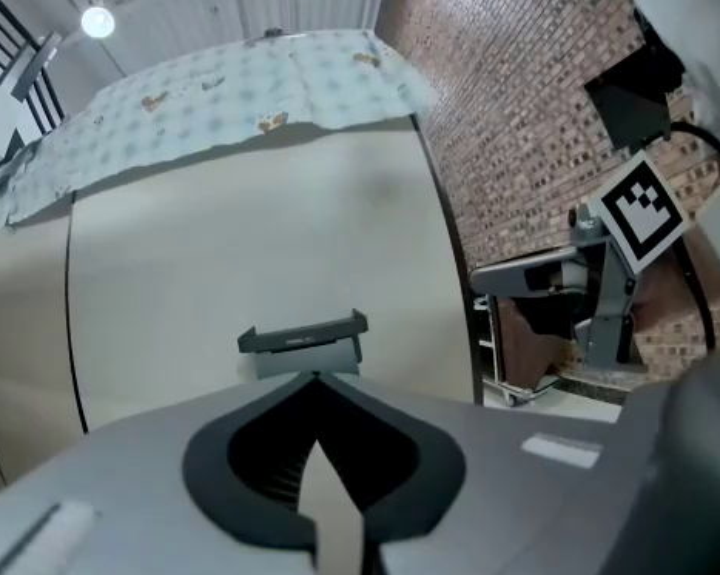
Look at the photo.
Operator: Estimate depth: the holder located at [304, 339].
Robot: roughly 11.3 inches
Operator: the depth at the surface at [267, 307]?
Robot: roughly 14.9 inches
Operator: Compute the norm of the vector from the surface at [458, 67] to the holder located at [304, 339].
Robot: roughly 116.3 inches
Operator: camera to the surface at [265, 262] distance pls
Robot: roughly 15.1 inches
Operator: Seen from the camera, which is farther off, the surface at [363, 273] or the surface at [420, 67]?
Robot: the surface at [420, 67]
